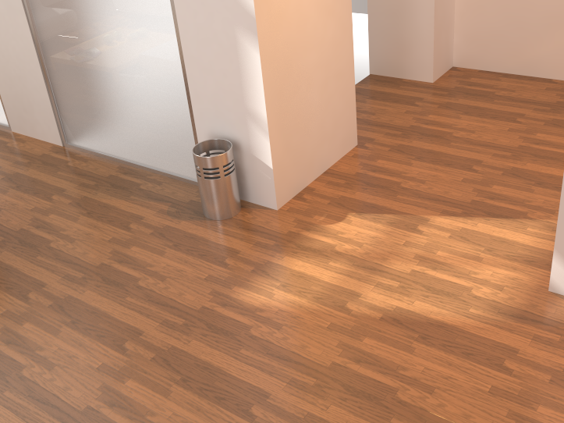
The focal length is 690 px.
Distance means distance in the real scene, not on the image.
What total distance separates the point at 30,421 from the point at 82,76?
2.71m

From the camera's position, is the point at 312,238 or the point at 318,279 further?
the point at 312,238

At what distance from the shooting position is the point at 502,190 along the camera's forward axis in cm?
433

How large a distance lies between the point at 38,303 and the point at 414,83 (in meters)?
3.63

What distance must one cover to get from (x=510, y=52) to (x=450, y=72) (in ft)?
1.65

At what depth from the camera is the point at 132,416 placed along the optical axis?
9.93 ft

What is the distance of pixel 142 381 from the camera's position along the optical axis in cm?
320

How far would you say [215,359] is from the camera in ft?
10.8

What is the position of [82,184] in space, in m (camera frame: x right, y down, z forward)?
(-1.44, -0.19, 4.92)

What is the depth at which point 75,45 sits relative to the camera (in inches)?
189

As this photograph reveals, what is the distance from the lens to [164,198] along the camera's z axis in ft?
15.2

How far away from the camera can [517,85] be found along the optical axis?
5655mm

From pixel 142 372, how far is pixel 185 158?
183 cm

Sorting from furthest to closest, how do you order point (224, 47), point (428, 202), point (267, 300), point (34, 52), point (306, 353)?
point (34, 52), point (428, 202), point (224, 47), point (267, 300), point (306, 353)

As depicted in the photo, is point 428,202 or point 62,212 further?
point 62,212

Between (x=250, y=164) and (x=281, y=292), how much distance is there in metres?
0.99

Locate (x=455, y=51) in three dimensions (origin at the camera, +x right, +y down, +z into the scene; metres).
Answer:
(1.50, -1.39, 6.05)

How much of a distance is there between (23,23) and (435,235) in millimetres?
3335

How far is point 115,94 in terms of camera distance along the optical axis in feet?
15.8

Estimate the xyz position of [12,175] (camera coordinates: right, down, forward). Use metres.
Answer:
(-2.06, -0.28, 5.16)

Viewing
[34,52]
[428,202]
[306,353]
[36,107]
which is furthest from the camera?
[36,107]

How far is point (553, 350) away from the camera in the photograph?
3159 mm

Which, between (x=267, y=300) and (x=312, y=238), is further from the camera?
(x=312, y=238)
